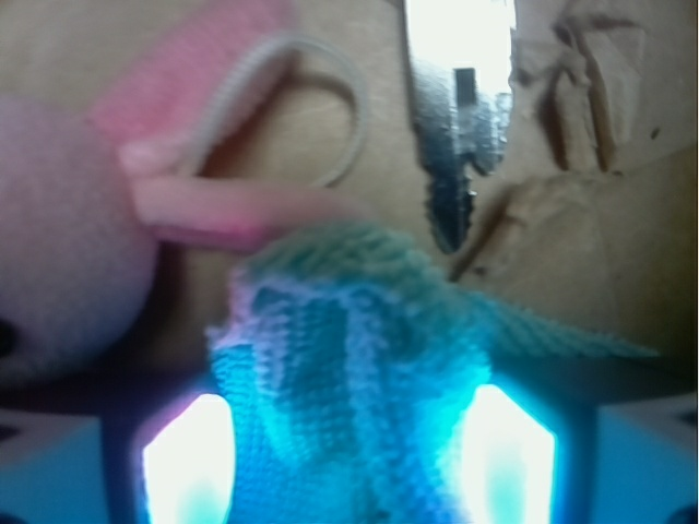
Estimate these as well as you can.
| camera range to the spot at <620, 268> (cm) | 6 |
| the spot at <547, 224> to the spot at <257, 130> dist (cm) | 5 |
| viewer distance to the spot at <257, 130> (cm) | 5 |
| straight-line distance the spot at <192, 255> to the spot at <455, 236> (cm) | 4 |
